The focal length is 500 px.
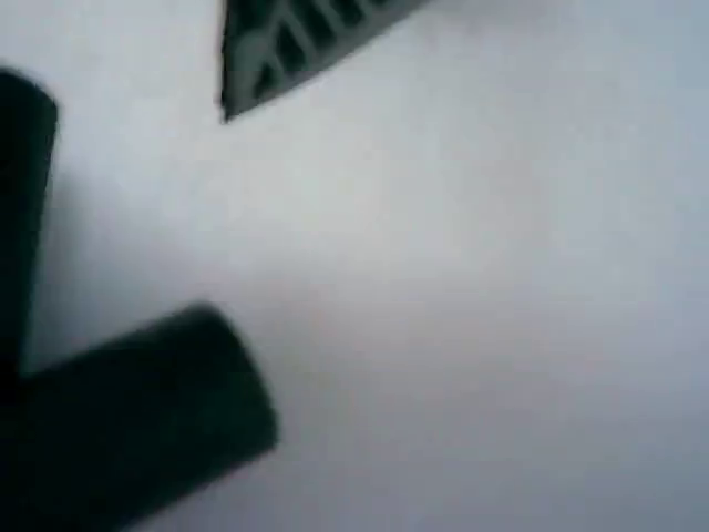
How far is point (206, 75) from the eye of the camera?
0.489 feet

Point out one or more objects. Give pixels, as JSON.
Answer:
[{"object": "black sleeve", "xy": [144, 427]}]

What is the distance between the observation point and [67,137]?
158 mm
